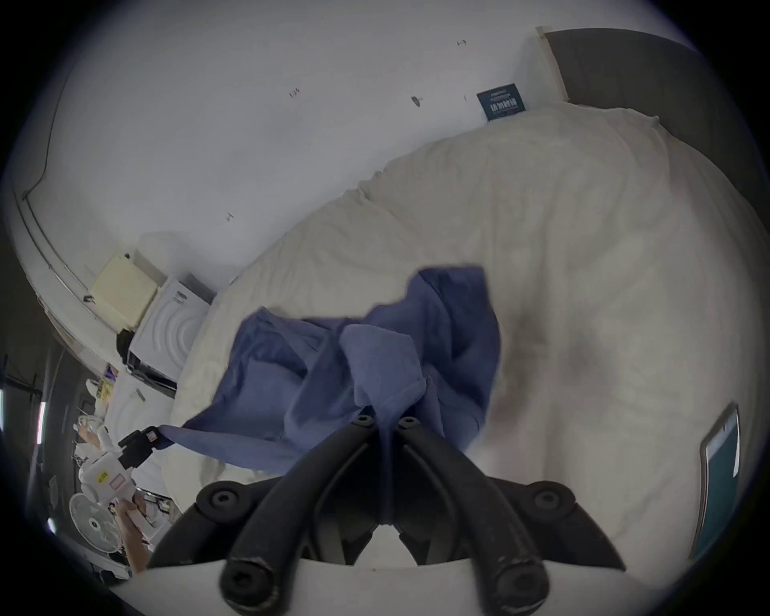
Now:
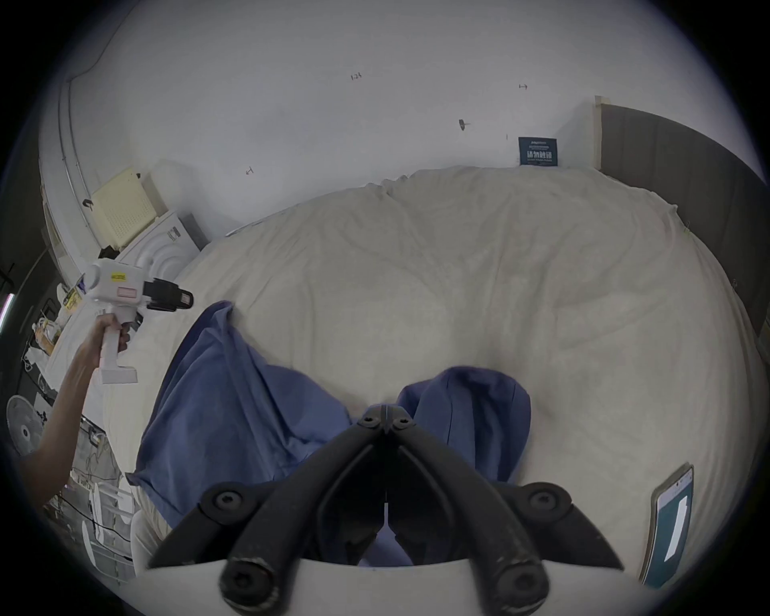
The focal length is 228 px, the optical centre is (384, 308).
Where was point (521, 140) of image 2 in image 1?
[480, 96]
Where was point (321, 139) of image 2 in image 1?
[286, 163]
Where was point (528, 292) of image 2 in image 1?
[533, 265]
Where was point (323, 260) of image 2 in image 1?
[323, 287]
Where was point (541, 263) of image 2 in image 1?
[539, 227]
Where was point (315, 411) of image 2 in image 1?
hidden
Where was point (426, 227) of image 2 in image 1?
[412, 222]
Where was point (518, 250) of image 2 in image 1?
[511, 219]
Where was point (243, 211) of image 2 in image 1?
[238, 255]
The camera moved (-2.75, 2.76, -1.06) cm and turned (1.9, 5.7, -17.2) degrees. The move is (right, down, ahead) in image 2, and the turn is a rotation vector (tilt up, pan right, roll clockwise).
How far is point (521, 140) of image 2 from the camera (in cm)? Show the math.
Same point in image 1: (480, 96)
Lens distortion: too large to triangulate
Depth ≈ 62.0 cm
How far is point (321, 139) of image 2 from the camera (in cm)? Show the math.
Same point in image 1: (286, 163)
Lens distortion: too large to triangulate
Depth ≈ 74.6 cm
